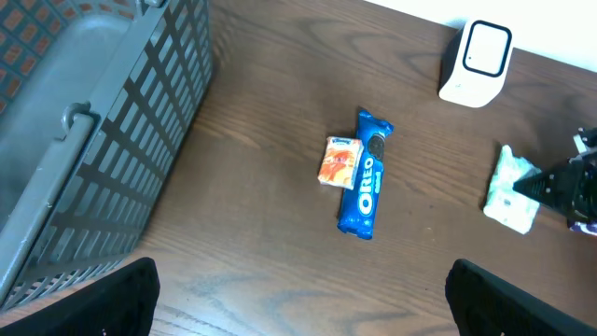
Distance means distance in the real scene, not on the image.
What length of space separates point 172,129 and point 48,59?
10.22 inches

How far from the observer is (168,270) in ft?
1.362

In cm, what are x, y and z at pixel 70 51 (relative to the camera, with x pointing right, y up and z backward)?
(-35.0, 17.7, -45.6)

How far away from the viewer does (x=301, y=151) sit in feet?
1.584

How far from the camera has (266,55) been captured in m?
0.520

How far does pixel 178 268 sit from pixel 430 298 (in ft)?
1.200

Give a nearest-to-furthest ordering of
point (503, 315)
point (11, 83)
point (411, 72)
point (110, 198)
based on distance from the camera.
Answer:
point (503, 315) → point (110, 198) → point (11, 83) → point (411, 72)

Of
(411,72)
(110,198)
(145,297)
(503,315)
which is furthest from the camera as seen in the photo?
(411,72)

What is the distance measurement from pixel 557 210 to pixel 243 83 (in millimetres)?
502

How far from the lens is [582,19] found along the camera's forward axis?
50.4cm

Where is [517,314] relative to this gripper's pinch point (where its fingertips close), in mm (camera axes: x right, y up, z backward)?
(49, 1, 29)

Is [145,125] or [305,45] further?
[305,45]

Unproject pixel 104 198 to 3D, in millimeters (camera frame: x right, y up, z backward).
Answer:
(-168, -26, -257)

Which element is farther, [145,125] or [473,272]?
[145,125]

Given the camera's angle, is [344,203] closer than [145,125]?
No

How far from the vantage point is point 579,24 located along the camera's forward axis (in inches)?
20.24

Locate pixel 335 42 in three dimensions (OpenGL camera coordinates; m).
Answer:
(0.062, 0.226, -0.543)

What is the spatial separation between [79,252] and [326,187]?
0.318 metres

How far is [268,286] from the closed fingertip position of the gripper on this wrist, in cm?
35.7

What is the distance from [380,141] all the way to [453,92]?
0.171 m

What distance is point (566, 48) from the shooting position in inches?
22.15

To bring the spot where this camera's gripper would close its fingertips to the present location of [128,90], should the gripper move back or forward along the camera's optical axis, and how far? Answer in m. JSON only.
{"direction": "forward", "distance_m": 0.135}

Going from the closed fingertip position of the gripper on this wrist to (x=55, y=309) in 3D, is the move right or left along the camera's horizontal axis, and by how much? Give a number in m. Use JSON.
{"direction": "left", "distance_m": 0.051}

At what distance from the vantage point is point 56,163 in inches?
7.09

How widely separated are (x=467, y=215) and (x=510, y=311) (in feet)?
1.559

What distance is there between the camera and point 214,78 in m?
0.498

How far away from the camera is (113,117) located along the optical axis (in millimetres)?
223
